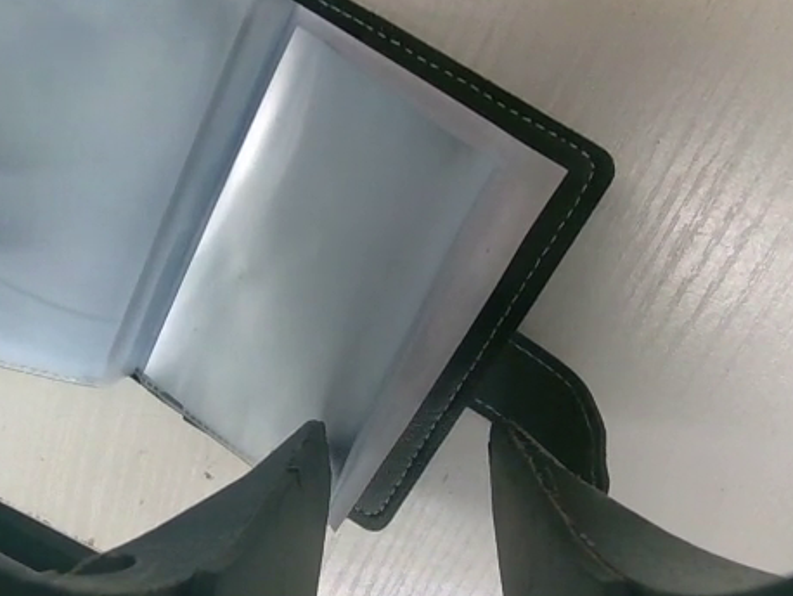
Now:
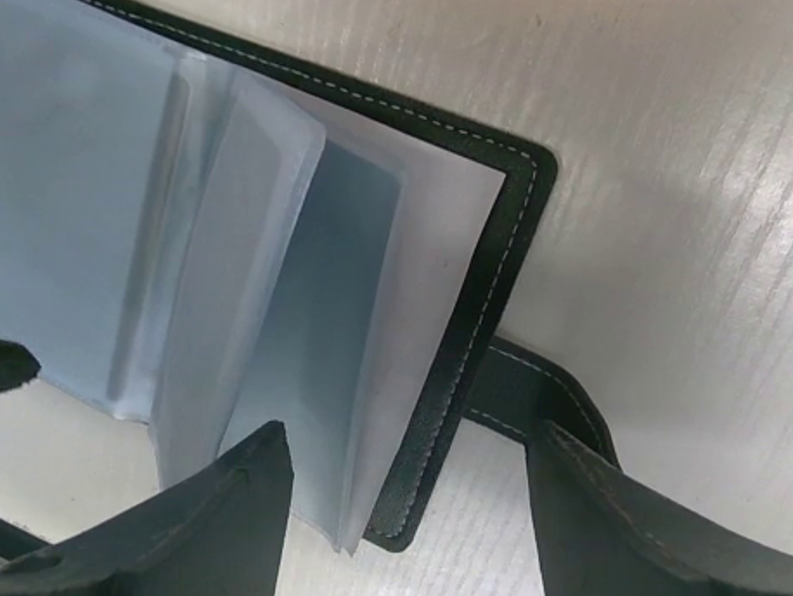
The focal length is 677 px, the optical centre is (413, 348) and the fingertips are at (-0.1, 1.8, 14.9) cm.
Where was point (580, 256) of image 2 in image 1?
[611, 258]
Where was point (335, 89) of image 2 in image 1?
[399, 48]
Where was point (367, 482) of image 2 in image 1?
[366, 461]
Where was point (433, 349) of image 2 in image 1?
[461, 335]
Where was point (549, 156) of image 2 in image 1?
[608, 160]
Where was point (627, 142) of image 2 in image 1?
[684, 150]
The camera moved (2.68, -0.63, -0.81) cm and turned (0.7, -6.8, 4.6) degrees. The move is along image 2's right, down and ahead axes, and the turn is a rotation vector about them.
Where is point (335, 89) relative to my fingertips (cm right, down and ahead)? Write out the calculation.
Same point in image 1: (399, 48)
Lens distortion: small
Without the rotation = (399, 48) rotated by (-0.7, 6.8, -4.6) degrees = (456, 56)
Shift in x = 456 - 335 = 121 px
Pixels from centre = 456 - 413 = 43 px
Depth = (focal length × move right - pixels from centre × move ahead) / shift = (677 × 2.68 - 43 × (-0.81)) / 121 = (1814.36 - (-34.83)) / 121 = 1849.19 / 121 = 15.3 cm
Right of the camera = (x - centre x) × depth / focal length = (335 - 413) × 15.3 / 677 = -1.8 cm
Down from the camera = (y - centre y) × depth / focal length = (89 - 348) × 15.3 / 677 = -5.9 cm
From the fingertips = (right, down, depth) - fingertips = (-1.8, -5.9, 15.3) - (-0.1, 1.8, 14.9) = (-1.7, -7.7, 0.4) cm
Between the fingers? no
